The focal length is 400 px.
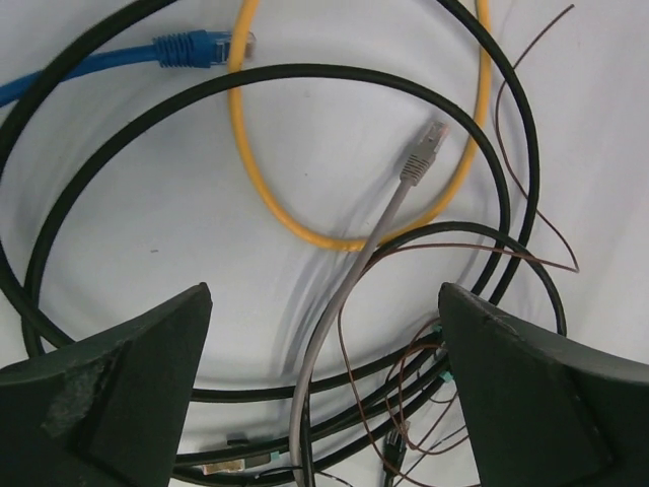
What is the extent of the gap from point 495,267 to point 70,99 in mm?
252

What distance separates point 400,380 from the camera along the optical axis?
251mm

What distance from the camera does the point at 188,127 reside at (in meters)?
0.181

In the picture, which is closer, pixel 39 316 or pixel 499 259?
pixel 39 316

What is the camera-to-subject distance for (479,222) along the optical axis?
0.273 metres

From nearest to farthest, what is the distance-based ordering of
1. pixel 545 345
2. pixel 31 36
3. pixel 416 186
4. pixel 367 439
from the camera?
pixel 545 345, pixel 31 36, pixel 416 186, pixel 367 439

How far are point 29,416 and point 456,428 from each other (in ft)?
1.040

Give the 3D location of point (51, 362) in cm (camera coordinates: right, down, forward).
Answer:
(-5.5, 2.3, 7.7)

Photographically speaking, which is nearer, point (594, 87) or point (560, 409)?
point (560, 409)

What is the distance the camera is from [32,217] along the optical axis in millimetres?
163

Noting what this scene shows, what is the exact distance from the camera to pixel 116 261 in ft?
0.593

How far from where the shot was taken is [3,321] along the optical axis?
0.547 ft

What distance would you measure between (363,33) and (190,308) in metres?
0.166

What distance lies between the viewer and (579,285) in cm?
34.2

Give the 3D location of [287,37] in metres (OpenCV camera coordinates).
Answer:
(-0.020, -0.101, 0.191)

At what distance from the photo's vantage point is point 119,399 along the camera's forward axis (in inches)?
3.32

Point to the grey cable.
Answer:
(350, 284)

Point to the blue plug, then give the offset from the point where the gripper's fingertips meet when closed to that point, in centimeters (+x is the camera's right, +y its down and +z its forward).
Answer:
(193, 48), offset (-5.5, -10.1, 1.6)
